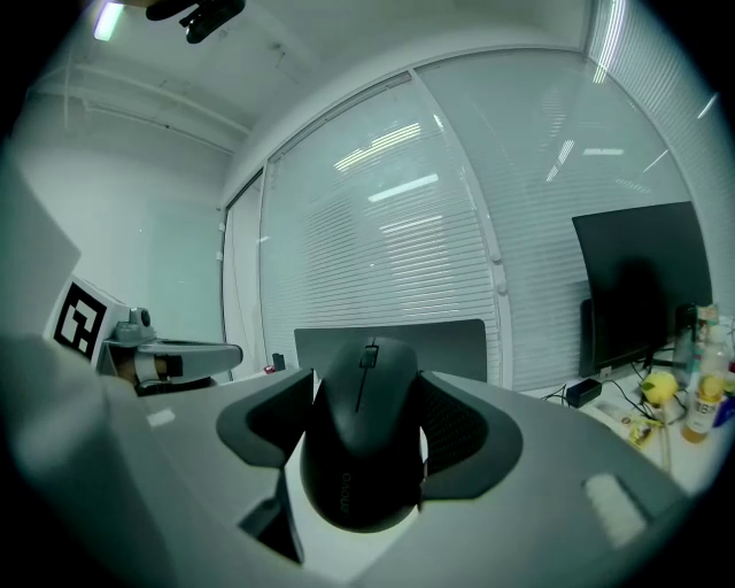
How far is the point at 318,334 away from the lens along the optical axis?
2.323ft

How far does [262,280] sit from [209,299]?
3.124 ft

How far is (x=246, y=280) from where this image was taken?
1.572m

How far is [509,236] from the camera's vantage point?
0.426 meters

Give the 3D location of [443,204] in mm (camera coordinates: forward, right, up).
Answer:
(522, 252, 274)

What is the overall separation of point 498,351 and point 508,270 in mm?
243

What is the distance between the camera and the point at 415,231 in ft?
1.860

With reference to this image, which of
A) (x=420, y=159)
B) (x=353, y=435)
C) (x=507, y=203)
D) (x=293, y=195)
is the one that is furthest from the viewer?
(x=293, y=195)

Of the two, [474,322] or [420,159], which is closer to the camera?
[474,322]

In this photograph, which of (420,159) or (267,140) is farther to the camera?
(267,140)

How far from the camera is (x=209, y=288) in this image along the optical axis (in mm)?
1349

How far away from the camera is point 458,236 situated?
0.499 metres

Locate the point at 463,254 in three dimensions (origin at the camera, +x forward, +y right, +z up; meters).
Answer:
(0.493, 0.294, 0.100)

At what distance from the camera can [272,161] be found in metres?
1.077

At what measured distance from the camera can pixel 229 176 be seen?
151.5 cm

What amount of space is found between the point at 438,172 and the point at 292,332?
3.167 feet

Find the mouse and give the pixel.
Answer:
(364, 449)

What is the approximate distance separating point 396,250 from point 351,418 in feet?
1.845
